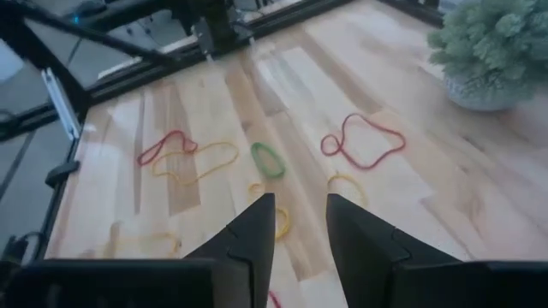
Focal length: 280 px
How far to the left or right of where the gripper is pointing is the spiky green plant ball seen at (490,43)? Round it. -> Right by 0.21 metres
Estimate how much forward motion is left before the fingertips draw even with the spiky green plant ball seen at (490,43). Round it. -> 0.21 metres
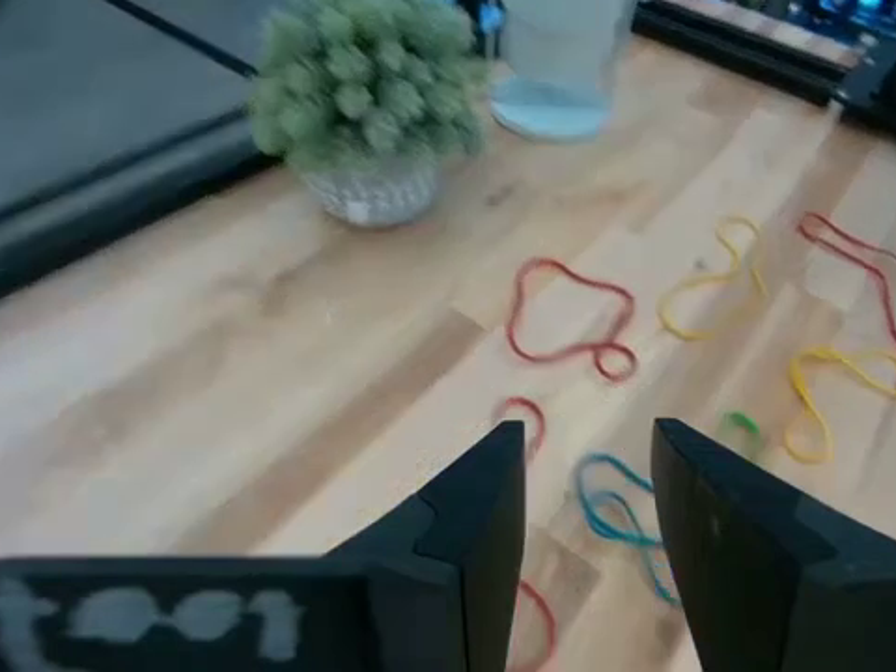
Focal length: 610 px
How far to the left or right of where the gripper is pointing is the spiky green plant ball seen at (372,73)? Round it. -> Left by 0.10 metres
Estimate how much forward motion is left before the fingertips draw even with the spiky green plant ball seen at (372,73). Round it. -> 0.27 metres
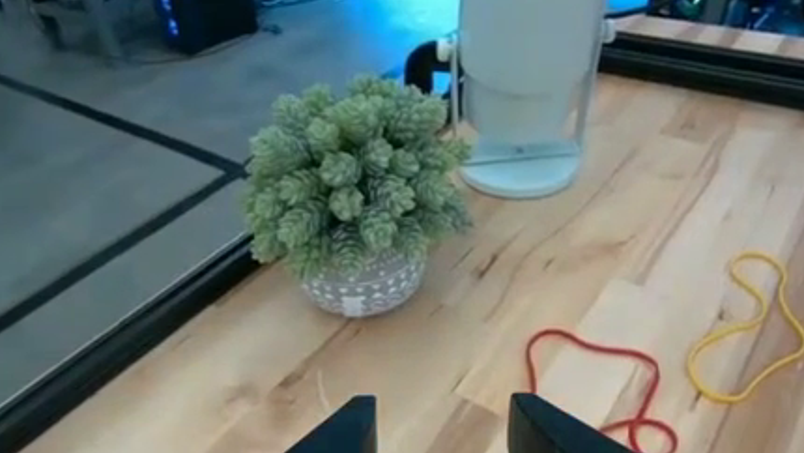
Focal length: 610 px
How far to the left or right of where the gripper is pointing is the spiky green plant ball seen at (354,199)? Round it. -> Left by 0.03 metres
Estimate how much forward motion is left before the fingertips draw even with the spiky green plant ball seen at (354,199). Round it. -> 0.23 metres
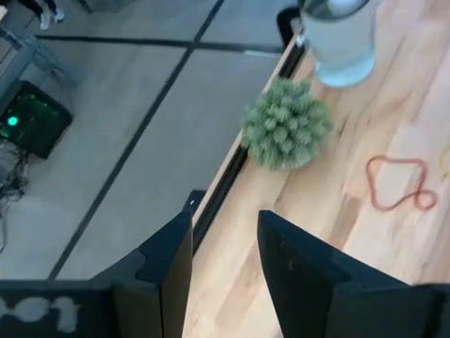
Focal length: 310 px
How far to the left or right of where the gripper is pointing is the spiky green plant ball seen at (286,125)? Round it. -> Right by 0.12 metres
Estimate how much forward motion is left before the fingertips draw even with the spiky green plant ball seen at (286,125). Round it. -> 0.36 metres
